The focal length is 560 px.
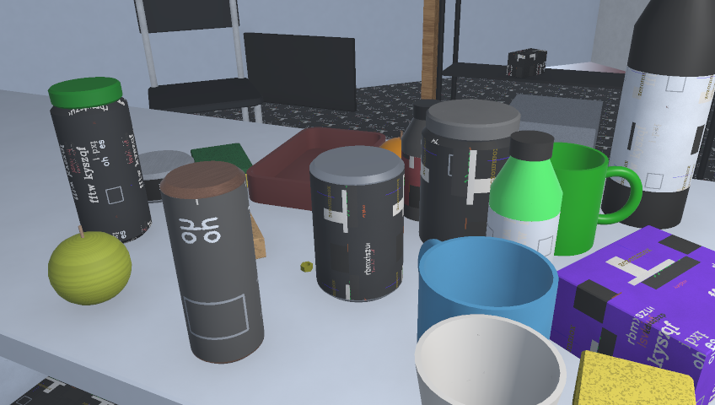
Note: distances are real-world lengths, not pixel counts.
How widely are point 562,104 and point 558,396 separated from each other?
2.453 metres

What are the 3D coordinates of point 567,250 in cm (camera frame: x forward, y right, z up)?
(50.4, 18.9, -4.3)

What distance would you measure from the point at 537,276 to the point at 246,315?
195 mm

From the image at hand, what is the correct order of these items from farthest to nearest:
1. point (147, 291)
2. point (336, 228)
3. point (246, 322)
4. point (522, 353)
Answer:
point (147, 291) > point (336, 228) > point (246, 322) > point (522, 353)

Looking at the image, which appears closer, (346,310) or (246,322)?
(246,322)

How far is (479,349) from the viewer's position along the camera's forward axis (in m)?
0.314

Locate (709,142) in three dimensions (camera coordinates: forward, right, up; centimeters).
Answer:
(163.1, 103.0, 17.6)

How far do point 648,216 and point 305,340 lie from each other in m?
0.359

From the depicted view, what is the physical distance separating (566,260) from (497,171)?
0.112 meters

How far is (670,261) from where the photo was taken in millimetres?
394

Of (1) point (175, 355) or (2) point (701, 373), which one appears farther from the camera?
(1) point (175, 355)

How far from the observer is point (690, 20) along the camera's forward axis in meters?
0.468

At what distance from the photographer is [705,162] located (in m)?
1.658

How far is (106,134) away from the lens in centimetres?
49.7

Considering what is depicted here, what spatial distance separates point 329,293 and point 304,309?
0.024 meters

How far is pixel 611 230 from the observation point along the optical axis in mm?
547

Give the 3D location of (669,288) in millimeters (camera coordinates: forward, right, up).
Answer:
(363, 204, -56)

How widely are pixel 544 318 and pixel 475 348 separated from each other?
4.6 centimetres

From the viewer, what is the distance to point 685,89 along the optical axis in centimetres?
48.7

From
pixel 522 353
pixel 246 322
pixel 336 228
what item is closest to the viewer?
pixel 522 353

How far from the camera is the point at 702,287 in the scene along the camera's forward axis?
14.34 inches

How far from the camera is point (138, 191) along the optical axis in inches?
21.24

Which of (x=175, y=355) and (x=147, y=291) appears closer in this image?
(x=175, y=355)
